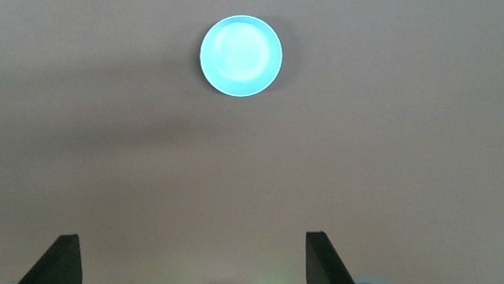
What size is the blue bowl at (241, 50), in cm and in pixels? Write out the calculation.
Actual span: about 12.2 cm
Edge pixels: (211, 84), (269, 27)
Apparent span = sqrt((269 - 211)^2 + (84 - 27)^2) = 81 px
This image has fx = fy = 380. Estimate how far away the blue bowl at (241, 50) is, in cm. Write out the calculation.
Distance from the camera = focal length * actual span / apparent span = 380 * 12.2 / 81 = 57.2 cm
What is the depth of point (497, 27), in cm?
57.4
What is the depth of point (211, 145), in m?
0.641
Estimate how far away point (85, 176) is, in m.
0.664
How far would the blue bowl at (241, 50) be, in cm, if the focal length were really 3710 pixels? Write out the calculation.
Distance from the camera = focal length * actual span / apparent span = 3710 * 12.2 / 81 = 558.8 cm
